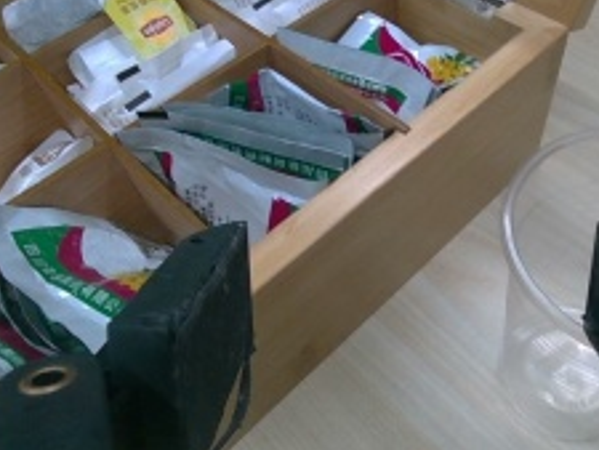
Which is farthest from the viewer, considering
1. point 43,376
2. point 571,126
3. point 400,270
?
point 571,126

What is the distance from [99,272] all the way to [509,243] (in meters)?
0.120

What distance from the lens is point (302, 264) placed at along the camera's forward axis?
0.171 meters

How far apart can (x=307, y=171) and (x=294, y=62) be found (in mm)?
49

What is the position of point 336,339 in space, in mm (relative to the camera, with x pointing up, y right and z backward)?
(-44, 15, -221)

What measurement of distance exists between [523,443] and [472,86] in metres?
0.126

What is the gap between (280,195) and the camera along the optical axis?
18.5 centimetres

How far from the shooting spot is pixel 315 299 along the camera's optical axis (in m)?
0.189

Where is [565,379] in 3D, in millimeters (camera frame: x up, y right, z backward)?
(-42, 72, -149)

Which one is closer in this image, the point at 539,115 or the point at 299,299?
the point at 299,299

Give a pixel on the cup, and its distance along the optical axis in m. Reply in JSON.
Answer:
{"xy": [560, 312], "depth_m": 0.122}

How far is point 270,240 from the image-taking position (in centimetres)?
16.9

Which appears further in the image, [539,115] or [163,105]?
[539,115]

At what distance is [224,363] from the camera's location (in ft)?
0.278

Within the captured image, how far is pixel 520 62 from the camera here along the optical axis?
0.197 meters

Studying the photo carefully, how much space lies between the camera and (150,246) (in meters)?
0.216

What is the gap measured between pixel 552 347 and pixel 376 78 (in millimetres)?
116

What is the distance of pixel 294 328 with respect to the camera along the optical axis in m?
0.191
